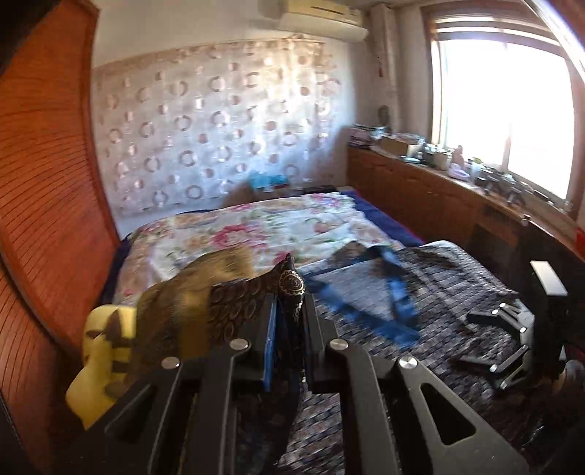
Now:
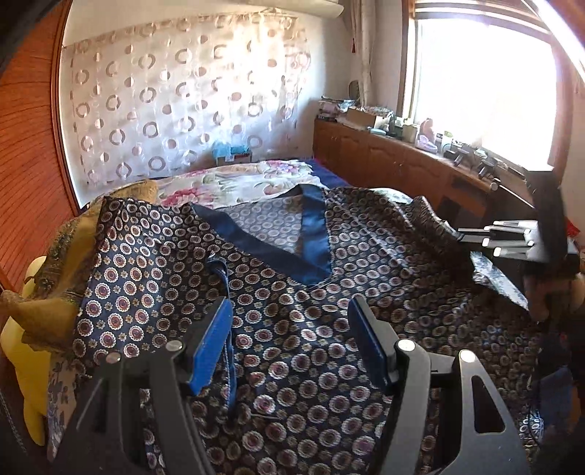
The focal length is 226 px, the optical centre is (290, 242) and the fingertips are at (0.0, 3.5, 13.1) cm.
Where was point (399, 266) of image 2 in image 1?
[463, 322]
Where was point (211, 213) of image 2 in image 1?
[313, 283]
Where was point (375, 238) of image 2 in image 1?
[444, 299]
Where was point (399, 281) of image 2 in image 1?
[465, 335]
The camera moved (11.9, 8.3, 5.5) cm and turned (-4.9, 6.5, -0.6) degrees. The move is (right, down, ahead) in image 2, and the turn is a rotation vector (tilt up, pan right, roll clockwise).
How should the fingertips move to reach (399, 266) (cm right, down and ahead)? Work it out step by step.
Same point in image 1: (463, 322)
Lens distortion: too large to triangulate
Depth by eye ≈ 27.2 cm
Right of the camera ≈ 14.4 cm
Down from the camera ≈ 3.2 cm
From the fingertips = (right, down, depth) - fingertips = (14.4, 3.2, 27.2) - (0.0, 3.5, 13.1) = (14.4, -0.3, 14.1) cm
Between the fingers? no
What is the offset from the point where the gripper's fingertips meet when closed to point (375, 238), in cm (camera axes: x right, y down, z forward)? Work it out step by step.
Same point in image 1: (444, 299)
Lens distortion: too large to triangulate
Depth by eye ≈ 31.6 cm
Right of the camera ≈ 12.5 cm
Down from the camera ≈ -0.6 cm
From the fingertips = (right, down, depth) - fingertips = (12.5, -0.6, 31.6) - (0.0, 3.5, 13.1) = (12.5, -4.1, 18.5) cm
Between the fingers? no
